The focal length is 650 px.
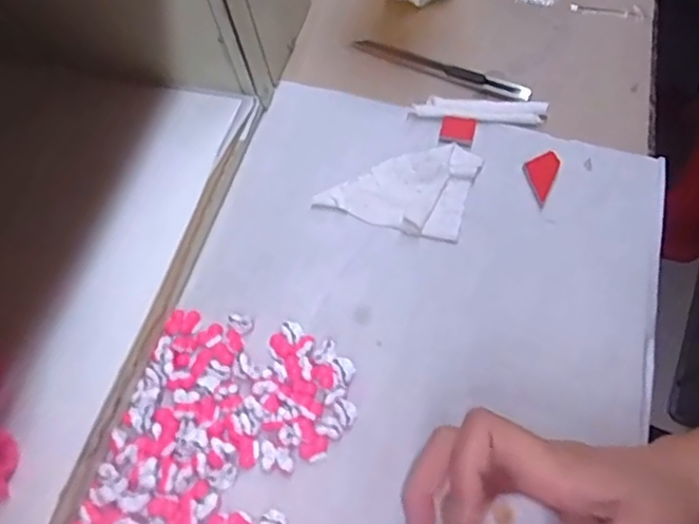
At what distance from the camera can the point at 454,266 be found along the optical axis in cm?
37.8

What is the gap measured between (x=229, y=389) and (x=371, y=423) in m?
0.08

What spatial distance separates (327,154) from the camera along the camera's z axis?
42.2 cm

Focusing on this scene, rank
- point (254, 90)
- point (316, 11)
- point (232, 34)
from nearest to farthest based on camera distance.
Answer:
point (232, 34) → point (254, 90) → point (316, 11)

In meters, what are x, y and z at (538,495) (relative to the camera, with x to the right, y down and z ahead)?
(0.074, 0.091, 0.260)

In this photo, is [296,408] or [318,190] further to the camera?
[318,190]

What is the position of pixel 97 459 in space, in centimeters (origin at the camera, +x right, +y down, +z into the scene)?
(-12.3, 9.6, 34.6)

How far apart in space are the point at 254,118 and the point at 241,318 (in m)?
0.14

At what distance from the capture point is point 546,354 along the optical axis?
35.0 centimetres

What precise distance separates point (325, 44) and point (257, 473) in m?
0.30

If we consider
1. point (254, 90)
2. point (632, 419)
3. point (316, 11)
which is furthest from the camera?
point (316, 11)

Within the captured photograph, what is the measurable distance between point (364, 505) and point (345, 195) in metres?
0.17

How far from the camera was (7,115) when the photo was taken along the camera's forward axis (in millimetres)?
510

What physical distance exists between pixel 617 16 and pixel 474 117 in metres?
0.14

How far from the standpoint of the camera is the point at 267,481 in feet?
1.11

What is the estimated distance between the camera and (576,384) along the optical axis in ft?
1.12

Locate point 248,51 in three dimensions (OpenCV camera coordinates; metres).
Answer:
(-0.061, -0.129, 0.395)

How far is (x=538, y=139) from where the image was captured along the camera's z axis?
1.330 feet

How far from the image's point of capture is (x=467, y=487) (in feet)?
0.86

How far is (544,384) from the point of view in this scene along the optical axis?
1.125 ft

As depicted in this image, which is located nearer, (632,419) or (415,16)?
(632,419)

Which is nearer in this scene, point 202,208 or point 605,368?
point 605,368

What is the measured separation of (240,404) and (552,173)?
0.738 ft
